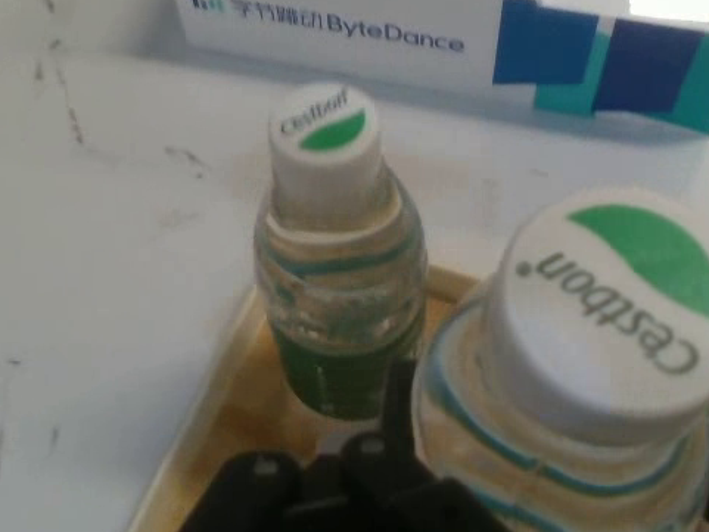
Operator: Depth to the spot at (140, 479), please. Tell me briefly.
Robot: Its depth is about 0.397 metres.
Operator: Depth to the spot at (241, 467), please. Tell me briefly.
Robot: Its depth is about 0.132 metres.
Operator: Depth to the spot at (2, 238), please. Tell me briefly.
Robot: Its depth is about 0.466 metres.
Operator: Depth to the spot at (355, 87), please. Tell me briefly.
Robot: Its depth is about 0.511 metres.
Operator: Depth to the spot at (552, 187), please. Tell me briefly.
Robot: Its depth is about 0.470 metres.
